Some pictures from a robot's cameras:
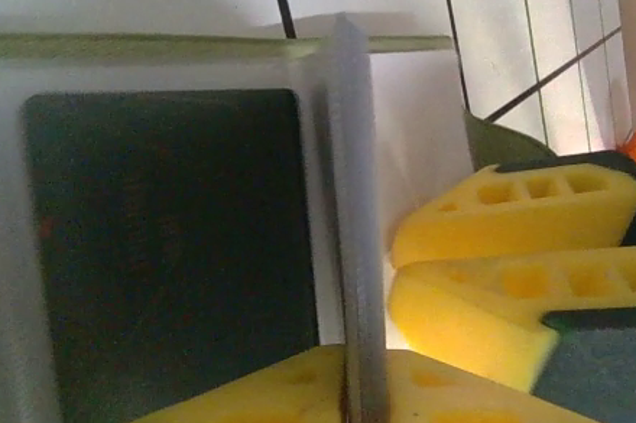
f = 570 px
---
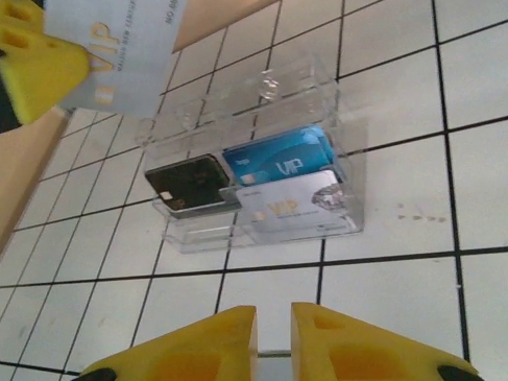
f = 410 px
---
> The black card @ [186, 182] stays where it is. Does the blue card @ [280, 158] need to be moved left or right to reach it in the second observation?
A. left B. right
A
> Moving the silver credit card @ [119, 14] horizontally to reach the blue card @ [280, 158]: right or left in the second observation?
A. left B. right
B
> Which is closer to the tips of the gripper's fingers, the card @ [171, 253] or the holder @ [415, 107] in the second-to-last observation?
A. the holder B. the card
B
